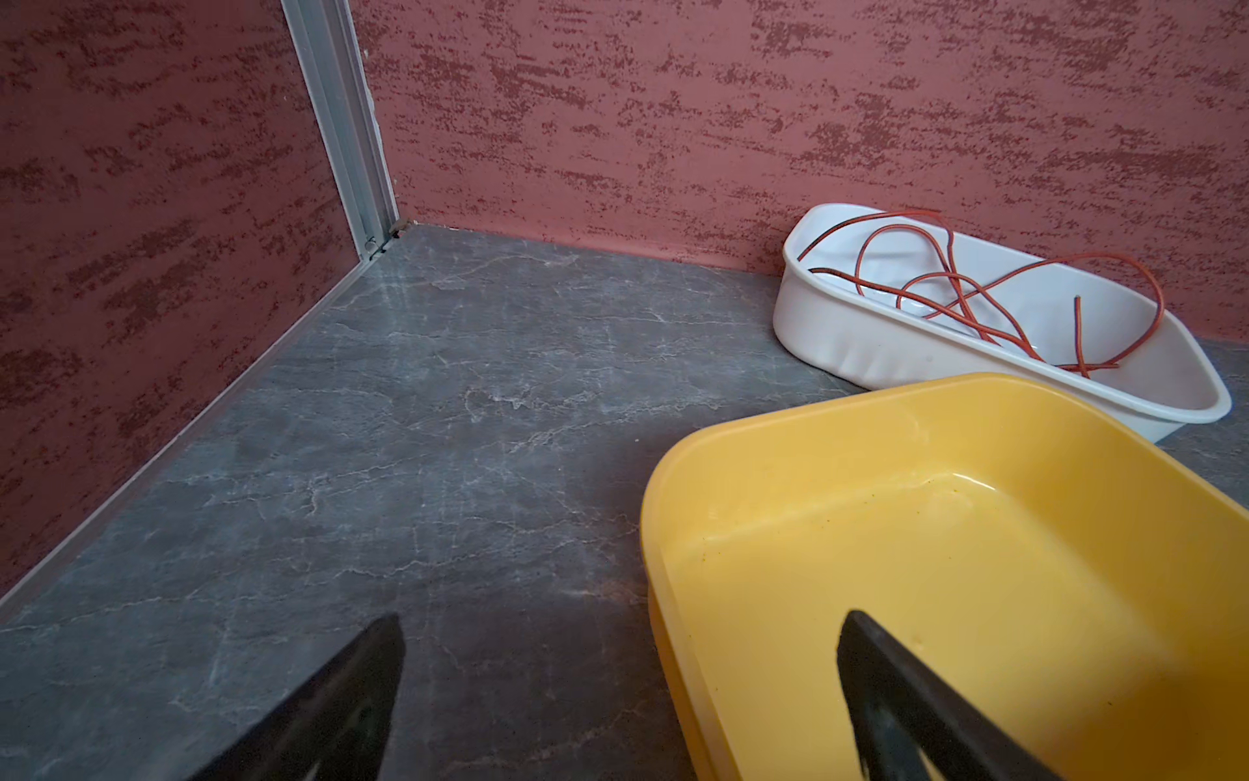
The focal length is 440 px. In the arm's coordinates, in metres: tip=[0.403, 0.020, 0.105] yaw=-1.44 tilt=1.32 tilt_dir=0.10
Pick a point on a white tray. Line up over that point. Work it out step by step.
White tray: pixel (852, 334)
Going straight down, the gripper lands at: (588, 755)
Offset right in the image ≈ 0.161 m
Offset up in the image ≈ 0.195 m
Image right, in the arm's axes = (cos(yaw), sin(yaw)) = (cos(-1.44), sin(-1.44)) = (0.130, -0.991)
Image up, in the arm's axes = (-sin(yaw), cos(yaw)) = (0.991, 0.130)
Move = offset right * image right + offset up * image up = 0.161 * (0.130, -0.991) + 0.195 * (0.991, 0.130) = (0.214, -0.134) m
Target = tip + move = (0.403, 0.020) + (0.214, -0.134) = (0.617, -0.114) m
Length of the move = sqrt(0.214^2 + (-0.134)^2) = 0.252 m
Lined up already (within 0.02 m)? 0.252 >= 0.02, so no
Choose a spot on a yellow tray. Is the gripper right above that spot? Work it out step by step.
Yellow tray: pixel (960, 506)
Going straight down, the gripper lands at: (588, 755)
Offset right in the image ≈ 0.199 m
Offset up in the image ≈ 0.100 m
Image right, in the arm's axes = (cos(yaw), sin(yaw)) = (cos(-1.44), sin(-1.44)) = (0.130, -0.991)
Image up, in the arm's axes = (-sin(yaw), cos(yaw)) = (0.991, 0.130)
Move = offset right * image right + offset up * image up = 0.199 * (0.130, -0.991) + 0.100 * (0.991, 0.130) = (0.125, -0.184) m
Target = tip + move = (0.403, 0.020) + (0.125, -0.184) = (0.528, -0.164) m
Length of the move = sqrt(0.125^2 + (-0.184)^2) = 0.222 m
Lined up (within 0.02 m)? 0.222 >= 0.02, so no
